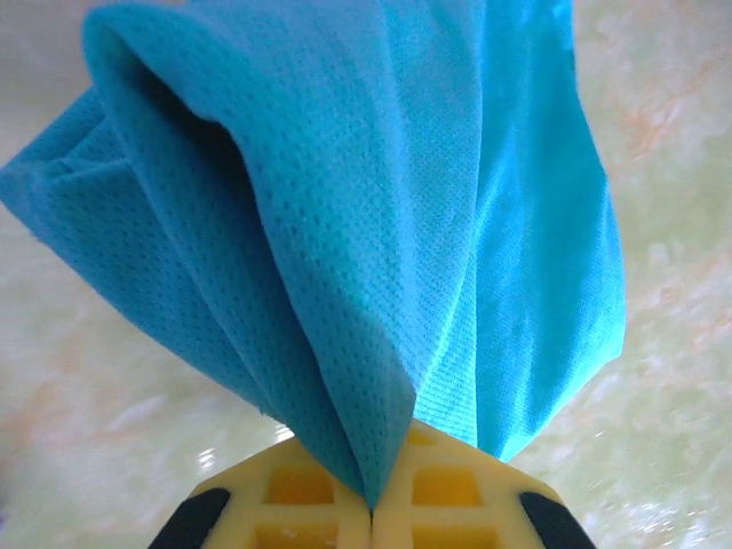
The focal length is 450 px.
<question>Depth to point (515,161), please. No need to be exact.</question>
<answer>About 19 centimeters</answer>
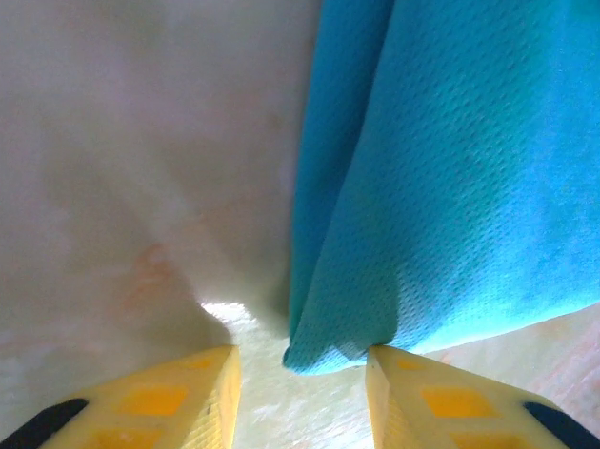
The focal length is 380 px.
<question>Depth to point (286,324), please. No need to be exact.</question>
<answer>About 10 centimeters</answer>
